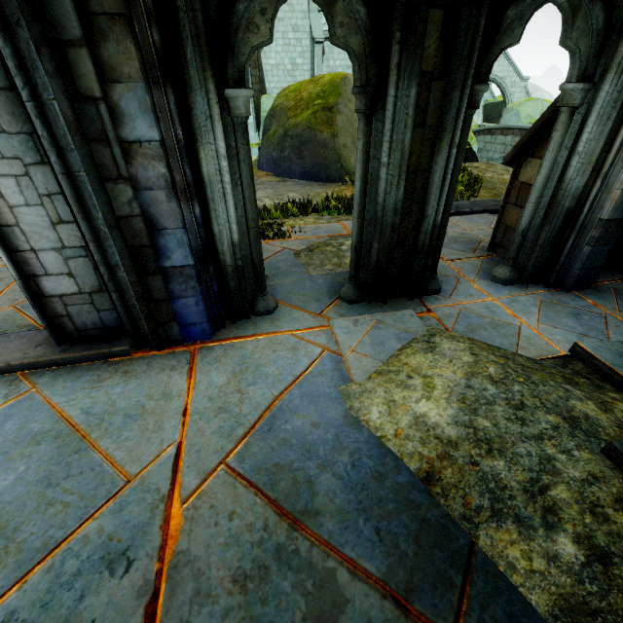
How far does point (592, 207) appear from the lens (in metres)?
3.55

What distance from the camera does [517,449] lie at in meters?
2.02

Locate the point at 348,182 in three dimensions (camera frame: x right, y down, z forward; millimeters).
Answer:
(1225, -4215, 10180)

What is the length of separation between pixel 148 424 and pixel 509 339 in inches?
141

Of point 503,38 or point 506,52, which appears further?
point 506,52

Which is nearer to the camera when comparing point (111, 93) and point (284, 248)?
point (111, 93)

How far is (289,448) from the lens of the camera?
2.32 m

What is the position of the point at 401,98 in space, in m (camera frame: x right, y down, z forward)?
(0.78, -1.85, 2.71)

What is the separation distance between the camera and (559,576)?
1617 millimetres

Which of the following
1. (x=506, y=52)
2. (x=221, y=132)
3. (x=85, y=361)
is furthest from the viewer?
(x=506, y=52)

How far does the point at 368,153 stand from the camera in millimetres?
3029

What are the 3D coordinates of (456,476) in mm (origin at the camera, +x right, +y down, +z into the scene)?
(952, 1086, 2051)

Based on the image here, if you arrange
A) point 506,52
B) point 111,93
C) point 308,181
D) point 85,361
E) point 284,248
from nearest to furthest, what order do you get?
1. point 111,93
2. point 85,361
3. point 284,248
4. point 308,181
5. point 506,52

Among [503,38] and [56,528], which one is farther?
[503,38]

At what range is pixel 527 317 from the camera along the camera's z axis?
3641mm

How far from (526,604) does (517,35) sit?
415 centimetres

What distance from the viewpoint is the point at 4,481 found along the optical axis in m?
2.15

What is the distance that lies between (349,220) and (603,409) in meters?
5.11

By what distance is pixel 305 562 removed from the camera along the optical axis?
1752 millimetres

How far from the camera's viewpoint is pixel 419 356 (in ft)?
9.79

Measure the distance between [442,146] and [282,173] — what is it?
10.1m

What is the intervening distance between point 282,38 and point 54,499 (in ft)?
88.5

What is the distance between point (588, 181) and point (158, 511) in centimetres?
518
